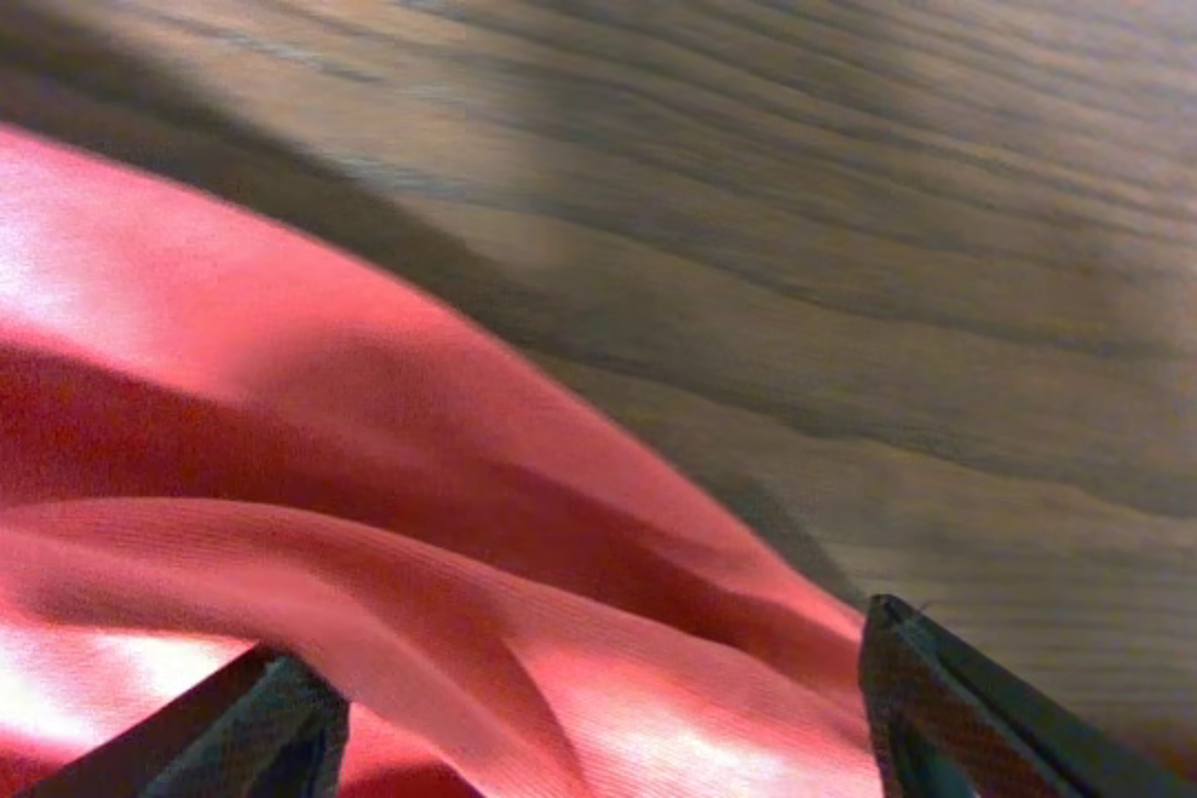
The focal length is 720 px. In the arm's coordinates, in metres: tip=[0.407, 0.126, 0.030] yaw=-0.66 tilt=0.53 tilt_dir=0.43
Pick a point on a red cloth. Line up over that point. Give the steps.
Red cloth: pixel (236, 455)
Spot straight below the gripper: (545, 591)
Gap right in the picture ≈ -0.052 m
Gap up in the picture ≈ 0.025 m
Picture right, in the arm's axes = (cos(yaw), sin(yaw)) = (cos(-0.66), sin(-0.66)) = (0.790, -0.613)
Picture up, in the arm's axes = (-sin(yaw), cos(yaw)) = (0.613, 0.790)
Move = gap right · picture right + gap up · picture up = -0.052 · (0.790, -0.613) + 0.025 · (0.613, 0.790) = (-0.026, 0.052) m
New position = tip + move = (0.407, 0.126) + (-0.026, 0.052) = (0.381, 0.178) m
Distance to move = √((-0.026)² + 0.052²) = 0.058 m
Lined up before the move (within 0.02 m)? 0.058 ≥ 0.02, so no
